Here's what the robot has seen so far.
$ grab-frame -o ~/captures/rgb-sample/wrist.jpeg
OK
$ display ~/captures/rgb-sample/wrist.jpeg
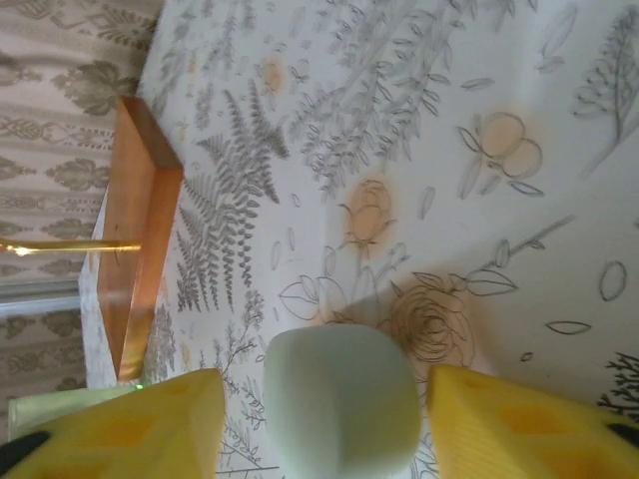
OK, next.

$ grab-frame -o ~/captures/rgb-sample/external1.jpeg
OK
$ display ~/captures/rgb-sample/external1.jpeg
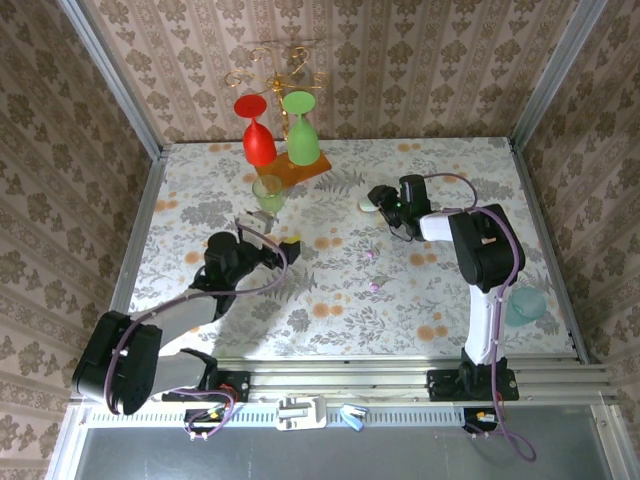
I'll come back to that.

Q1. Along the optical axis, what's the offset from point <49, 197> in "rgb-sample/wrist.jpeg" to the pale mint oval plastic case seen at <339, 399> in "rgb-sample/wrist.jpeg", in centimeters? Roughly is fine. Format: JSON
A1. {"estimate_cm": -37}

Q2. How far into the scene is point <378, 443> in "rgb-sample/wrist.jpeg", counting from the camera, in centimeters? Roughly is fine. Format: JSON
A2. {"estimate_cm": 9}

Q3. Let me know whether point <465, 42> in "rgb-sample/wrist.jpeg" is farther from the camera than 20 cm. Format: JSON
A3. {"estimate": false}

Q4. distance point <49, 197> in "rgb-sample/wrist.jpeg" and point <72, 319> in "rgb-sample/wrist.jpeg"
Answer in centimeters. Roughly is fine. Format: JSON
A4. {"estimate_cm": 34}

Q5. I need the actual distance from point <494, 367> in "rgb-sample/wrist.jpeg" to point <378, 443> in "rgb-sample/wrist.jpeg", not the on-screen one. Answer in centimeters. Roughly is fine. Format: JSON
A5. {"estimate_cm": 3}

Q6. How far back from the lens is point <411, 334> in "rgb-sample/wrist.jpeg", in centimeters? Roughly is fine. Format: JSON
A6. {"estimate_cm": 11}

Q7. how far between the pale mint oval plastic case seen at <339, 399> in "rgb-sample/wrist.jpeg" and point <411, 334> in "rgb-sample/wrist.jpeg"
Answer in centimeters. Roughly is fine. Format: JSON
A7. {"estimate_cm": 3}

